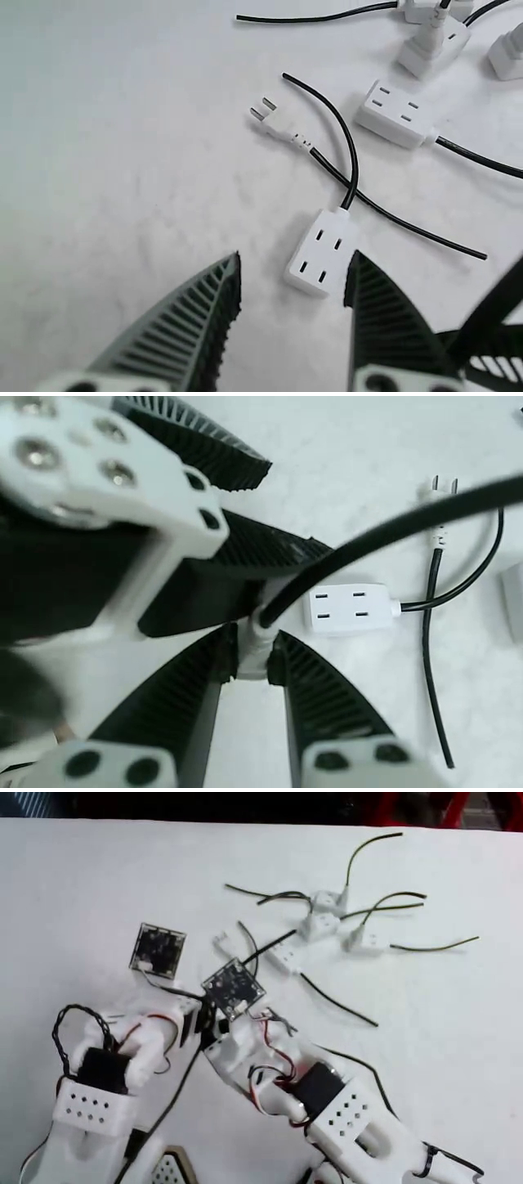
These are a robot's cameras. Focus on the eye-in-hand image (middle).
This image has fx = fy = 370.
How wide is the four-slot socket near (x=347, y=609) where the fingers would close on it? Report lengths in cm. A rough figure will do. 3 cm.
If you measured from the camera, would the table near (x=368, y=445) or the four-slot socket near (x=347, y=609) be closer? The four-slot socket.
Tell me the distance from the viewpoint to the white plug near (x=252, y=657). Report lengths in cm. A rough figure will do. 12 cm.
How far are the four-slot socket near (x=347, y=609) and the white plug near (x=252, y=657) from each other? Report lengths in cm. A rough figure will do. 11 cm.
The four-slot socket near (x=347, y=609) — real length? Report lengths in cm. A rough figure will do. 6 cm.
